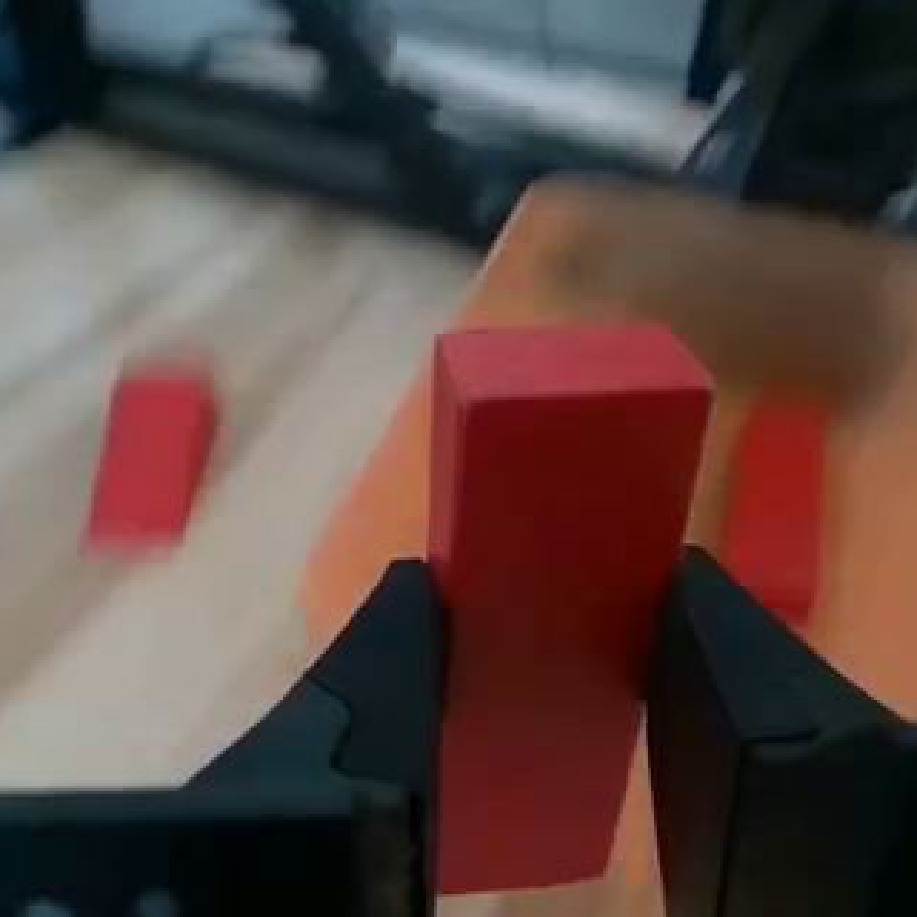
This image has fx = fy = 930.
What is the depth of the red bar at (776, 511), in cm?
24.5
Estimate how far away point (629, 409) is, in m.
0.08
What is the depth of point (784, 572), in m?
0.23
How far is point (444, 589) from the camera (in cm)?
9.3
